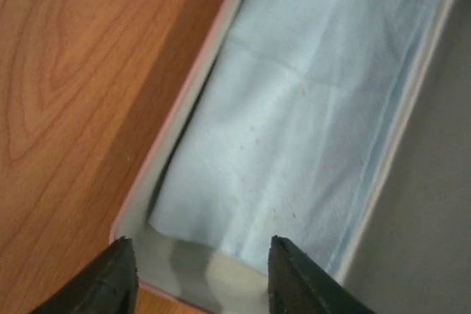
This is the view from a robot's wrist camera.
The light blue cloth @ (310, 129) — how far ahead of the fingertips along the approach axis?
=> Approximately 40 mm.
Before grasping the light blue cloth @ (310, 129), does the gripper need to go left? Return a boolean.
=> False
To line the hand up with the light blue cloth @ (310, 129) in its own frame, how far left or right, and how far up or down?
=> Right: 40 mm, up: 24 mm.
